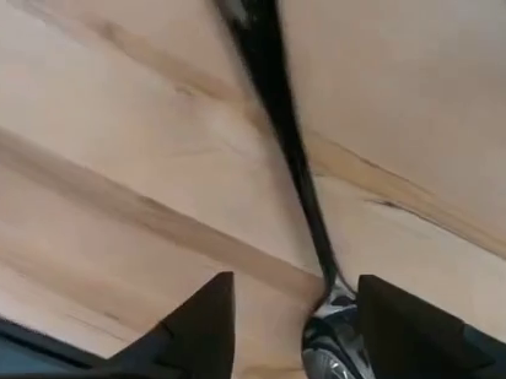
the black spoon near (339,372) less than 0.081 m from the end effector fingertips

Yes

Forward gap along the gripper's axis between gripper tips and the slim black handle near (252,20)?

Approximately 0.6 cm

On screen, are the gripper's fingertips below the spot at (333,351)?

No

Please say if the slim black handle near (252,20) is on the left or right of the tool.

Left

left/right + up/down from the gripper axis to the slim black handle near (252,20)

1.4 cm to the left and 6.7 cm up

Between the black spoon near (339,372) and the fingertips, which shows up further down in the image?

The black spoon near (339,372)

